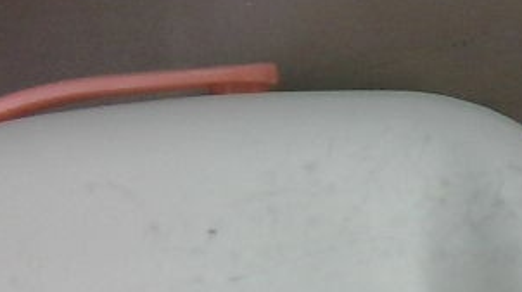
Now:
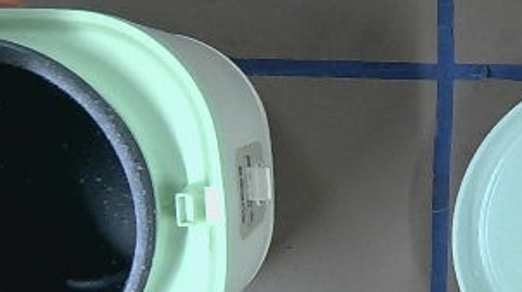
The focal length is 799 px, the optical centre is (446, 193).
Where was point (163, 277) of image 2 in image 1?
out of view
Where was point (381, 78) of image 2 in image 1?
out of view
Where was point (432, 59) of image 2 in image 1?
out of view
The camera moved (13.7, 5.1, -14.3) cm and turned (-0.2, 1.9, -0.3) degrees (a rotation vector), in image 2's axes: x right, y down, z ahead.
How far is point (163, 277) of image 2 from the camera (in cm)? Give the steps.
Same point in image 1: out of view, so can't triangulate
Estimated depth ≈ 32.1 cm
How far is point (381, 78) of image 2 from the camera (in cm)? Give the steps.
Same point in image 1: out of view, so can't triangulate
Estimated depth ≈ 48.2 cm
